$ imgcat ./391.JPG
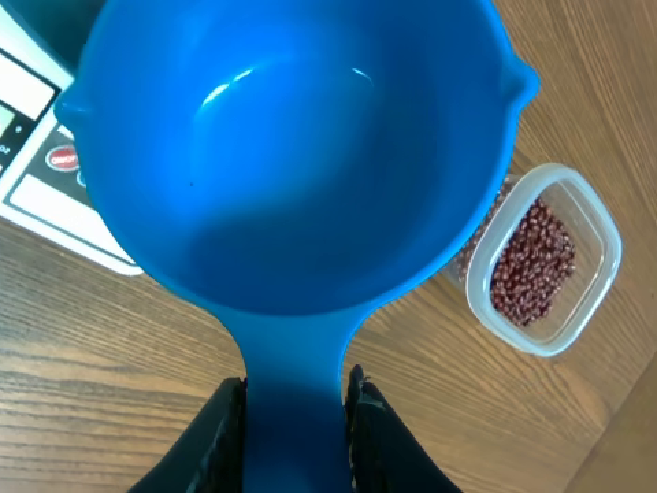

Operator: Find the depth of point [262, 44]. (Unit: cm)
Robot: approx. 12.4 cm
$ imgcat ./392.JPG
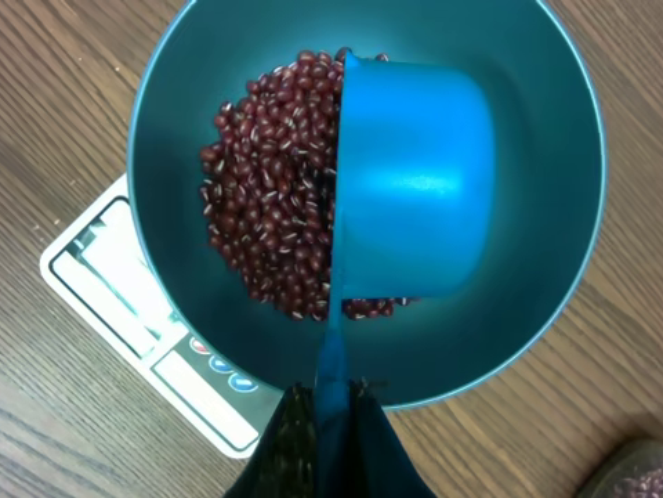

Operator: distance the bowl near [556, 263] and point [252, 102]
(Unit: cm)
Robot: approx. 14.1 cm
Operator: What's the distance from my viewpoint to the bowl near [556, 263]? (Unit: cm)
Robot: approx. 17.1 cm
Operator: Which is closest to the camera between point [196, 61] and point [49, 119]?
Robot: point [196, 61]
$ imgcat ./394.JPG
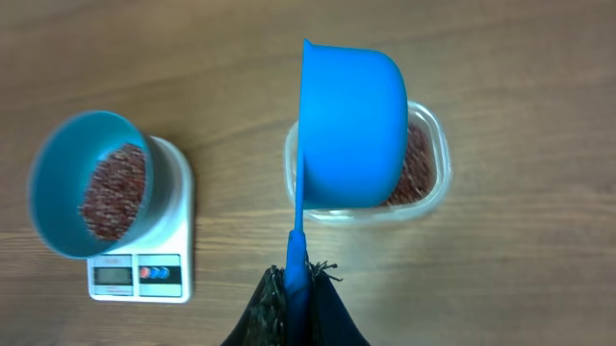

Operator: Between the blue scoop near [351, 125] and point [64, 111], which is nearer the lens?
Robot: the blue scoop near [351, 125]
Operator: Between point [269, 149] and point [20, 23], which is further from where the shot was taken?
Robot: point [20, 23]
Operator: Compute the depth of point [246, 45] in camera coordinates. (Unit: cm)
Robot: approx. 44.8 cm
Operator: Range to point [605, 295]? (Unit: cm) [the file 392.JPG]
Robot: approx. 27.3 cm
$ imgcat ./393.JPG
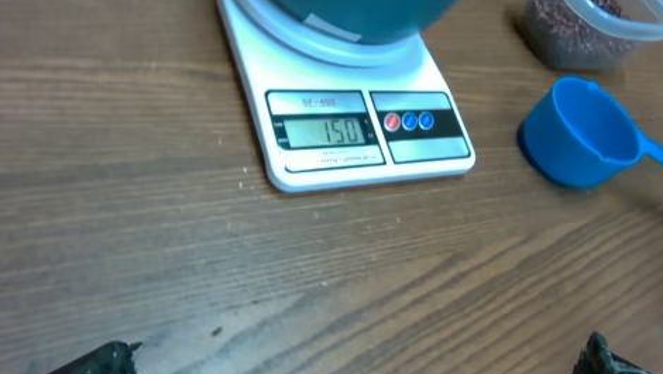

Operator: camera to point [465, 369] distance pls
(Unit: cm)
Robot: approx. 24.5 cm
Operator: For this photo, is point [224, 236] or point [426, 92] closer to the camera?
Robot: point [224, 236]
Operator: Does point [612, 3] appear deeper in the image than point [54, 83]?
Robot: yes
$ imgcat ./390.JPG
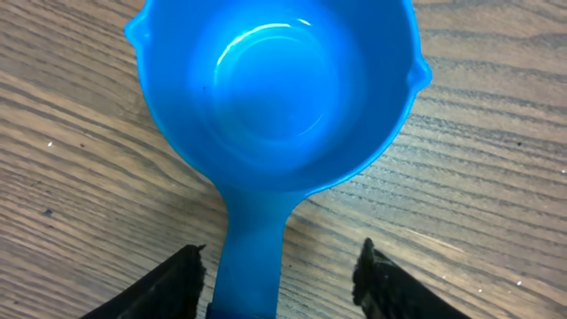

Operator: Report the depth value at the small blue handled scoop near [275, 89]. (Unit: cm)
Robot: approx. 13.3 cm
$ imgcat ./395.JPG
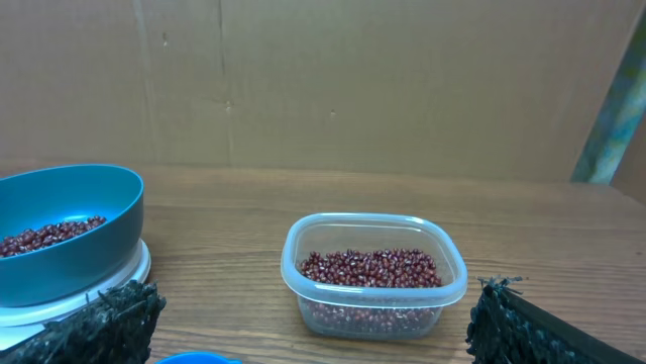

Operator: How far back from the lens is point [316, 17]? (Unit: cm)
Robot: approx. 52.8 cm
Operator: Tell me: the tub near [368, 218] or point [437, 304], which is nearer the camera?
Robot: point [437, 304]
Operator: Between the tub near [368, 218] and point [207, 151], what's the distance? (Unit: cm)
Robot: approx. 40.0 cm
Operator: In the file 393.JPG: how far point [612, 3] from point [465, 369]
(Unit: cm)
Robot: approx. 47.0 cm
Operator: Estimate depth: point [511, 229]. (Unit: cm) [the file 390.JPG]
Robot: approx. 13.7 cm
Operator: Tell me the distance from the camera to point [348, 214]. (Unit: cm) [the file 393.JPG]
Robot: approx. 27.6 cm
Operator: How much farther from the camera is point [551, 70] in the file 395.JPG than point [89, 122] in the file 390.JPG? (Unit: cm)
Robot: 41.3 cm
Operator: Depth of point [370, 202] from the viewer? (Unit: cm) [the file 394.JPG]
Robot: approx. 14.6 cm
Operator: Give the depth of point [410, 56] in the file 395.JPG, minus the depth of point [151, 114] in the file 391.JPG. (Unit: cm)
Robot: 43.8 cm
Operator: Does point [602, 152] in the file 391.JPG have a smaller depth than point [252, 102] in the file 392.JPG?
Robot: no
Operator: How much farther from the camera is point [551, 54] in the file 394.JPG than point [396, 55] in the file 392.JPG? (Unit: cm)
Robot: 14.7 cm
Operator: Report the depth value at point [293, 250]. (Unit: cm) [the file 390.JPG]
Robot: approx. 13.6 cm
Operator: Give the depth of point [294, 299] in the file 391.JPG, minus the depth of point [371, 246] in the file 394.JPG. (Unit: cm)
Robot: -26.5 cm
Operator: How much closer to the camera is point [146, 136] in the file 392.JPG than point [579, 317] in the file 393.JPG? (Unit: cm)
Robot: 14.0 cm
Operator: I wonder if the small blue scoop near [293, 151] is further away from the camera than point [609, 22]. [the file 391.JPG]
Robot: no
